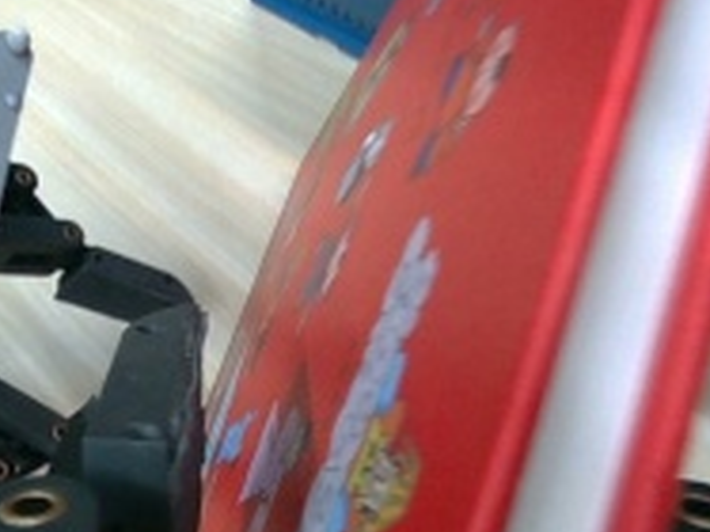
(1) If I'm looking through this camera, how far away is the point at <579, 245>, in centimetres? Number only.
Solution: 6.8
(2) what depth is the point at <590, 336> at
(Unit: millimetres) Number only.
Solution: 54
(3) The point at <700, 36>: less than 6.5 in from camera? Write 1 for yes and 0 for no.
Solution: 1
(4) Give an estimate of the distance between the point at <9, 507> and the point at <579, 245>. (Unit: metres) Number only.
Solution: 0.053
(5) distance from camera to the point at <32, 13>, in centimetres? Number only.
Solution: 37.0
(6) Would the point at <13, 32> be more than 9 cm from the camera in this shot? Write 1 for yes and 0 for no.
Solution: 1
